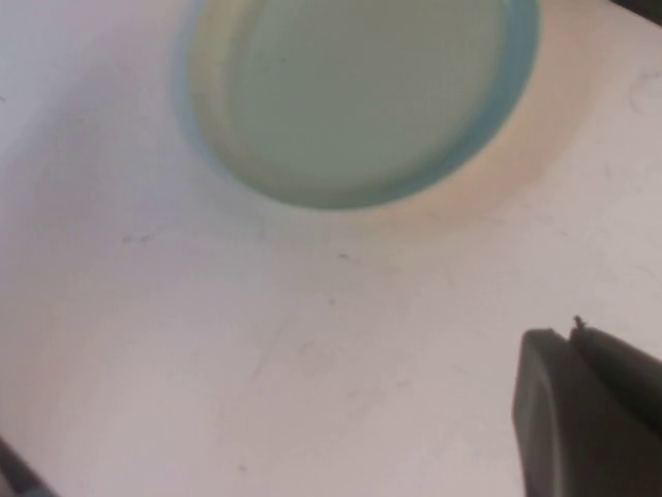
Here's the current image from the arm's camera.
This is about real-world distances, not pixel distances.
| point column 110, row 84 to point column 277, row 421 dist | 23.6 cm |
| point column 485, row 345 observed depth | 31.0 cm |
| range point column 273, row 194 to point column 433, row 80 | 10.9 cm |
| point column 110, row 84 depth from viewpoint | 39.9 cm |
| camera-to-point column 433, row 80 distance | 34.8 cm |
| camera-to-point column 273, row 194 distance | 34.5 cm |
